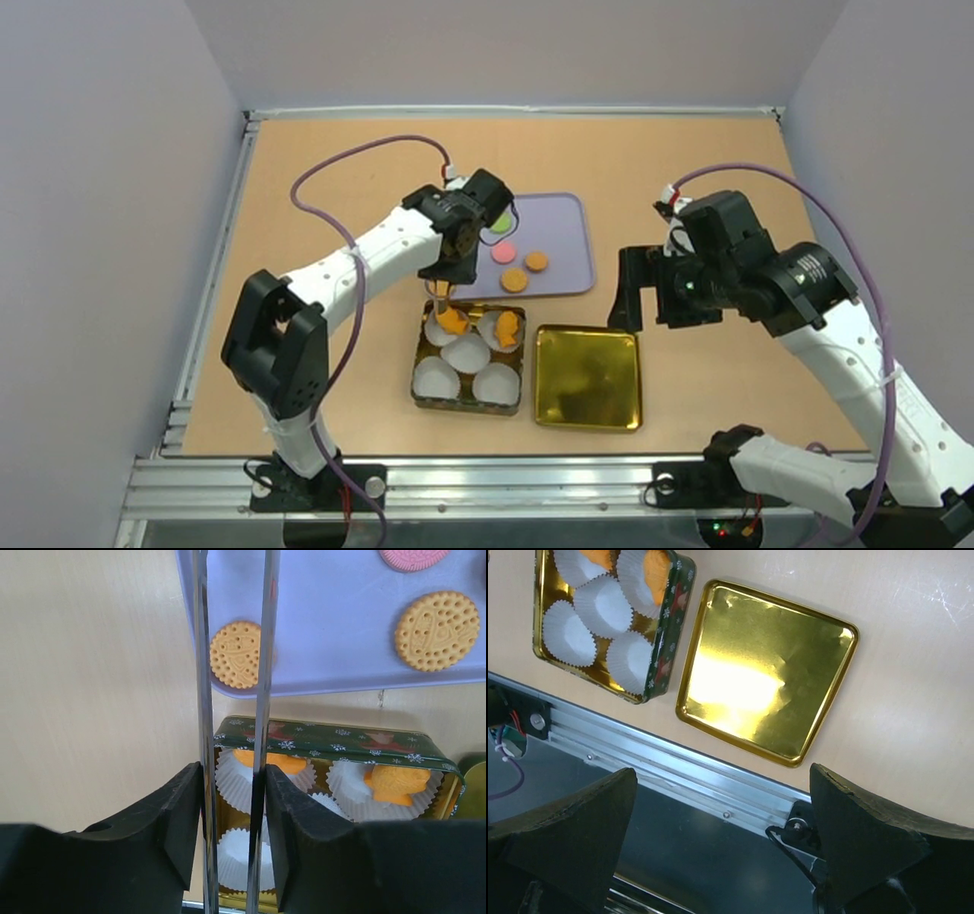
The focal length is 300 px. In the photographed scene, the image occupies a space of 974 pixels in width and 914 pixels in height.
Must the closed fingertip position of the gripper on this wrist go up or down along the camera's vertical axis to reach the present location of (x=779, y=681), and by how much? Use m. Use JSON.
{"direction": "up", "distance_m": 0.081}

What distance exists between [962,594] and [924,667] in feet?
0.220

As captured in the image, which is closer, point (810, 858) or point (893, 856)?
point (893, 856)

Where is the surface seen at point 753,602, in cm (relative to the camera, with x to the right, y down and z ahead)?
(2.4, -14.3, 32.4)

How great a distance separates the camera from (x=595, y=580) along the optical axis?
0.348m

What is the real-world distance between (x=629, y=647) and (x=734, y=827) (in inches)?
11.20

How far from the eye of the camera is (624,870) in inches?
21.71

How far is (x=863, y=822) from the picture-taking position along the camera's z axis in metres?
0.087

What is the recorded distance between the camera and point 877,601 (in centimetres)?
28.9

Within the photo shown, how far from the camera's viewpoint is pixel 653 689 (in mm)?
358

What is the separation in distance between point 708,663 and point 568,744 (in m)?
0.294

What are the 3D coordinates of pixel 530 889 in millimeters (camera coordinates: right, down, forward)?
(-49, 37, 72)

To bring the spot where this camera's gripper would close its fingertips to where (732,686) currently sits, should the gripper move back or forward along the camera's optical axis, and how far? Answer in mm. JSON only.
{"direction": "forward", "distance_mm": 215}

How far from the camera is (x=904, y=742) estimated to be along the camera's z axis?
323 millimetres

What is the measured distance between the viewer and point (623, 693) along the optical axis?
0.373 meters

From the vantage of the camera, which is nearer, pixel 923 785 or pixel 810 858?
pixel 923 785

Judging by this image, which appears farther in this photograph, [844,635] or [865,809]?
[844,635]

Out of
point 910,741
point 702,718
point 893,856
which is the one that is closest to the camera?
point 893,856

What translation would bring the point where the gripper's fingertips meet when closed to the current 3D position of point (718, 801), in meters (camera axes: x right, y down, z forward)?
(-0.015, 0.077, 0.282)

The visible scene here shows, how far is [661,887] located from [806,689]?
434mm

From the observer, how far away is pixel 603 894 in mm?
111

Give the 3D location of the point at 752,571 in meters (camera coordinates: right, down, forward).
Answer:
(0.021, -0.173, 0.315)

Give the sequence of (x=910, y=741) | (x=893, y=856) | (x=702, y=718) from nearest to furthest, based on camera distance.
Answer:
(x=893, y=856)
(x=910, y=741)
(x=702, y=718)

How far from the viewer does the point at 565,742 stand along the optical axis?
0.492 metres

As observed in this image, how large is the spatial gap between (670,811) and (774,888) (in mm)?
196

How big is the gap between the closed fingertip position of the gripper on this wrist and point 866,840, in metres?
0.078

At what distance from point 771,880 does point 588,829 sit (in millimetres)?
408
